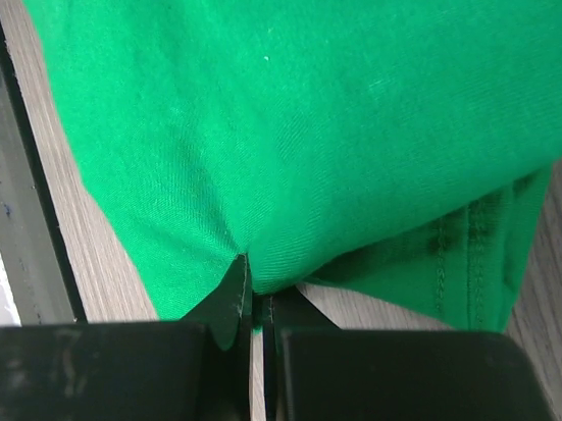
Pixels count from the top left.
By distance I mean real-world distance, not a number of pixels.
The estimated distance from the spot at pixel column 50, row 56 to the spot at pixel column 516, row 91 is 18.6 centimetres.
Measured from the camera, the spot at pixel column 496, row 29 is 8.1 centimetres away.
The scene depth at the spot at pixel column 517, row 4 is 7.9 centimetres.
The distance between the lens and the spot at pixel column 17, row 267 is 34.2 centimetres.
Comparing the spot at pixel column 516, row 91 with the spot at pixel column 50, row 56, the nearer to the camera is the spot at pixel column 516, row 91.
